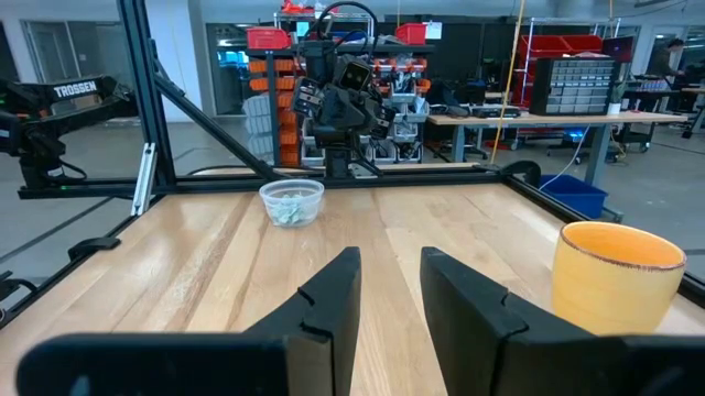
Q1. I wonder if the spot at pixel <350, 303> is further away from the camera than the spot at pixel <170, 239>.
A1. Nope.

Q2. For this image, determine the depth of the spot at pixel <544, 92>.
A2. Roughly 98.0 inches.

Q3. Give the depth of the spot at pixel <516, 111> relative to the camera.
A3. Roughly 96.6 inches.

Q4. Can you tell how far the spot at pixel <405, 254> is from the camera?
A4. Roughly 19.2 inches.

Q5. In this picture, how far from the camera is the spot at pixel <350, 144>?
A5. Roughly 28.9 inches.

Q6. depth from camera for the spot at pixel <1, 100>
A6. Roughly 24.7 inches.

Q7. distance the spot at pixel <350, 144> and the spot at pixel <544, 92>
A7. Roughly 90.6 inches.

